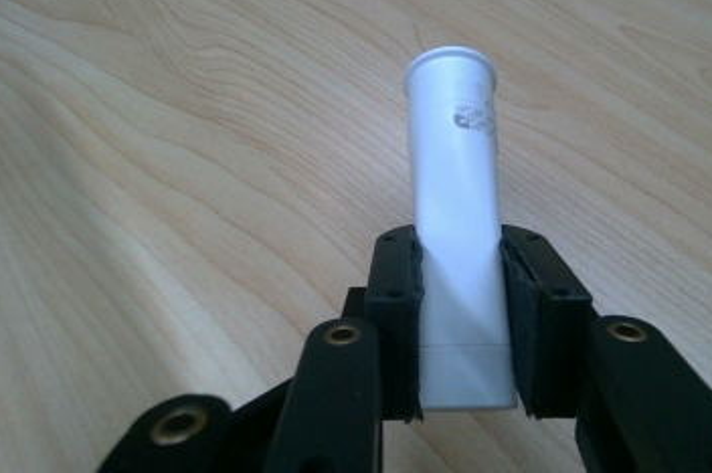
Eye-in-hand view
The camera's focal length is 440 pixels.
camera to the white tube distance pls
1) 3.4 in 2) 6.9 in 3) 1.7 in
1
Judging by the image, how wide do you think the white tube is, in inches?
0.8 in
